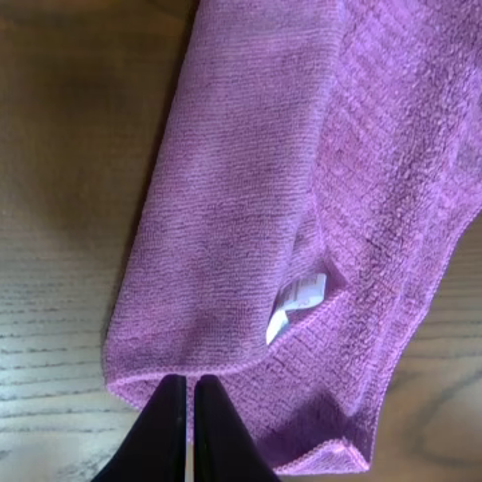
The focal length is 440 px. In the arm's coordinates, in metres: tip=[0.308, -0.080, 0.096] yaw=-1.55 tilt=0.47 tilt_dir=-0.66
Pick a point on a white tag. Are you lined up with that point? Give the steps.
White tag: pixel (301, 295)
Spot straight below the gripper: (117, 294)
Offset right in the picture ≈ 0.087 m
Offset up in the picture ≈ -0.002 m
Picture right, in the arm's axes = (cos(yaw), sin(yaw)) = (cos(-1.55), sin(-1.55)) = (0.021, -1.000)
Picture up, in the arm's axes = (-sin(yaw), cos(yaw)) = (1.000, 0.021)
Move = offset right · picture right + offset up · picture up = 0.087 · (0.021, -1.000) + (-0.002) · (1.000, 0.021) = (0.000, -0.087) m
Goal = tip + move = (0.308, -0.080) + (0.000, -0.087) = (0.308, -0.167) m
Distance to move = √(0.000² + (-0.087)²) = 0.087 m
Lined up (within 0.02 m)? 0.087 ≥ 0.02, so no
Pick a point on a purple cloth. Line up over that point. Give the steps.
Purple cloth: pixel (362, 106)
Spot straight below the gripper: (117, 294)
Offset right in the picture ≈ 0.121 m
Offset up in the picture ≈ 0.091 m
Picture right, in the arm's axes = (cos(yaw), sin(yaw)) = (cos(-1.55), sin(-1.55)) = (0.021, -1.000)
Picture up, in the arm's axes = (-sin(yaw), cos(yaw)) = (1.000, 0.021)
Move = offset right · picture right + offset up · picture up = 0.121 · (0.021, -1.000) + 0.091 · (1.000, 0.021) = (0.094, -0.119) m
Goal = tip + move = (0.308, -0.080) + (0.094, -0.119) = (0.402, -0.199) m
Distance to move = √(0.094² + (-0.119)²) = 0.152 m
Already lined up (within 0.02 m)? 0.152 ≥ 0.02, so no
